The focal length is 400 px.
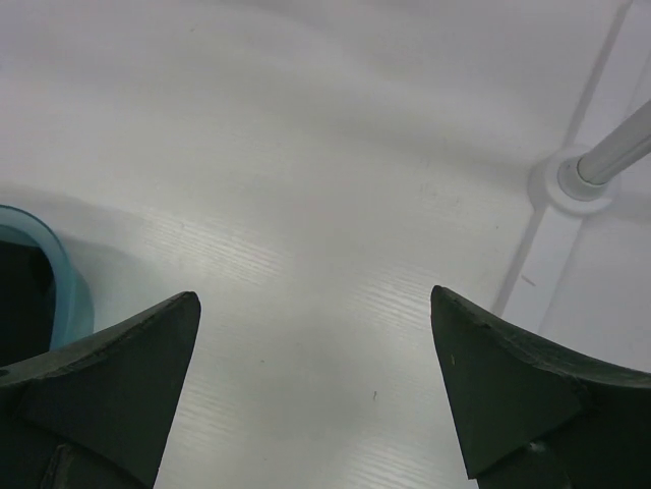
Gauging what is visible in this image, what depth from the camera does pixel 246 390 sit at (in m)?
0.313

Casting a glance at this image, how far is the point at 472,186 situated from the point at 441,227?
4.4 centimetres

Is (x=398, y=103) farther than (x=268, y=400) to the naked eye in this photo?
Yes

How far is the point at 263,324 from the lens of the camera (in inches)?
12.68

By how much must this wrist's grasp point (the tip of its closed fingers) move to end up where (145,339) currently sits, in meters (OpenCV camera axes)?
(-0.043, 0.005, -0.044)

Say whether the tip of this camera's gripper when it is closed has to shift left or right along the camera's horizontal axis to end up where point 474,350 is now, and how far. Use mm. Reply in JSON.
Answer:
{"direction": "right", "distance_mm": 44}

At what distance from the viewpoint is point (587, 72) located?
35.0cm

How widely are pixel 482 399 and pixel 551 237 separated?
24.9 centimetres

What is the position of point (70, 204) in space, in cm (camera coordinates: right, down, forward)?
(-22.6, -3.8, 35.0)

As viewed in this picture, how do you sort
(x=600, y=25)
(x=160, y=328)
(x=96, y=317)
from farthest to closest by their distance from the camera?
(x=600, y=25) > (x=96, y=317) > (x=160, y=328)

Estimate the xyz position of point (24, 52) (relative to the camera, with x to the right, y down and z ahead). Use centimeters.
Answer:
(-29.1, -18.7, 38.3)

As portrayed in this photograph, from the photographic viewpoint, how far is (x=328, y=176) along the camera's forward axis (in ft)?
1.127

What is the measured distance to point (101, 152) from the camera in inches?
14.12

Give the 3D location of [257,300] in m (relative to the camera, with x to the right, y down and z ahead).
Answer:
(-0.057, 0.043, 0.326)

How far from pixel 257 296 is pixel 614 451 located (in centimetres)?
28.7

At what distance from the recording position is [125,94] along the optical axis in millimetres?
369

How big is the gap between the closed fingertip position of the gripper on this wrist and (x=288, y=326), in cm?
17.9

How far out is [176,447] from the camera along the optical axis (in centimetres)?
30.7

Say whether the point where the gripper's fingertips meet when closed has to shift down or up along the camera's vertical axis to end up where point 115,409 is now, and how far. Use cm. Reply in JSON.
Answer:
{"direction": "down", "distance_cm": 1.7}

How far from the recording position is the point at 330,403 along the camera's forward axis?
30.8cm

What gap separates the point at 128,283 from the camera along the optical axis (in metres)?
0.334

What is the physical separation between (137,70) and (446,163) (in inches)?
11.63

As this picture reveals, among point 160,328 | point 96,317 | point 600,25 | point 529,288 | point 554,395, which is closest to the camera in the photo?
point 554,395

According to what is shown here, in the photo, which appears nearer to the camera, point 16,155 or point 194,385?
point 194,385

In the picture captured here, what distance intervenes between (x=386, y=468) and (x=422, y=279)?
5.69 inches

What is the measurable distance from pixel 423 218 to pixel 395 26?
183 millimetres

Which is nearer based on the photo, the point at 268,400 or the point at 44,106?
the point at 268,400
